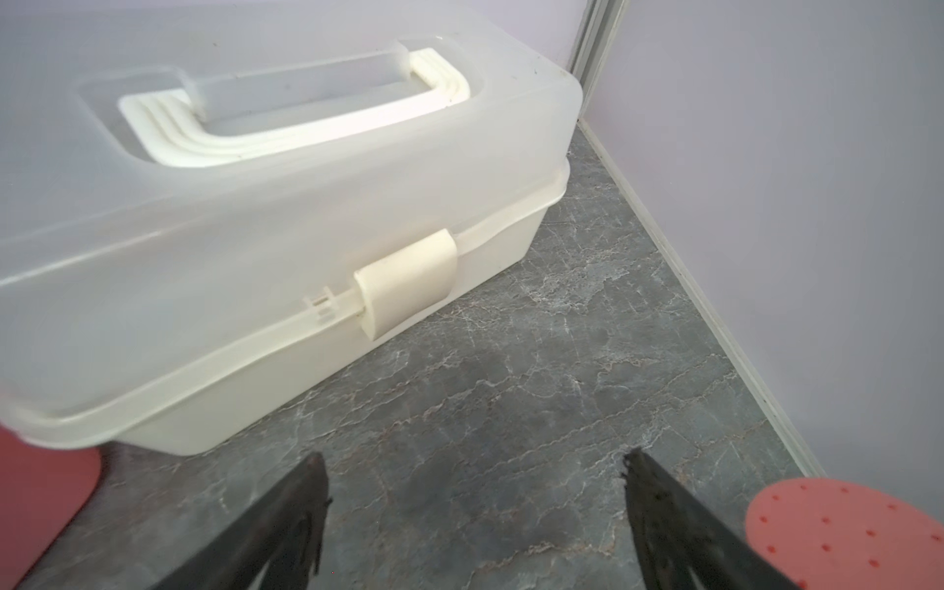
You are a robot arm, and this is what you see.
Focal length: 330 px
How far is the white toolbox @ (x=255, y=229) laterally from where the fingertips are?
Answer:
7.0 centimeters left
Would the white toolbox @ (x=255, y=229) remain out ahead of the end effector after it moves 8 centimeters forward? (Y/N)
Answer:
N
